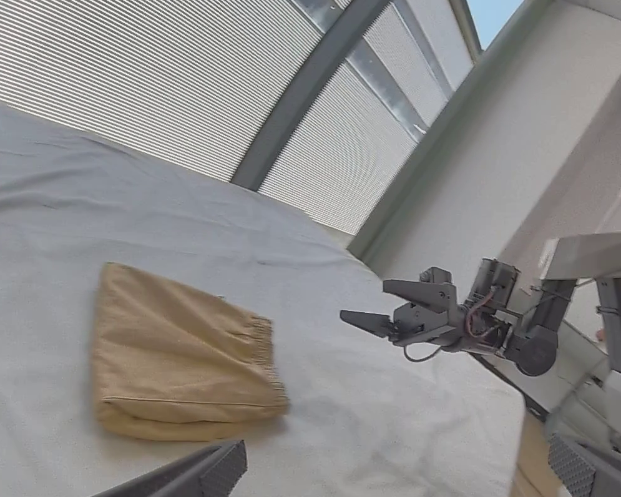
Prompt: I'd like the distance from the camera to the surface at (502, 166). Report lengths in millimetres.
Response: ~1876 millimetres

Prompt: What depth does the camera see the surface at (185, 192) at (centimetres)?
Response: ~100.8 centimetres

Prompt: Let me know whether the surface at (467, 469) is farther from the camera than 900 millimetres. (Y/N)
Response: N

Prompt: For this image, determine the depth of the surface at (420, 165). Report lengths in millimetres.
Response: ~2069 millimetres

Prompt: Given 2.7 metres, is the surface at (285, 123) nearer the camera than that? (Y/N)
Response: Y

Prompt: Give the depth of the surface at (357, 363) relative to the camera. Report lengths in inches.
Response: ~25.0 inches

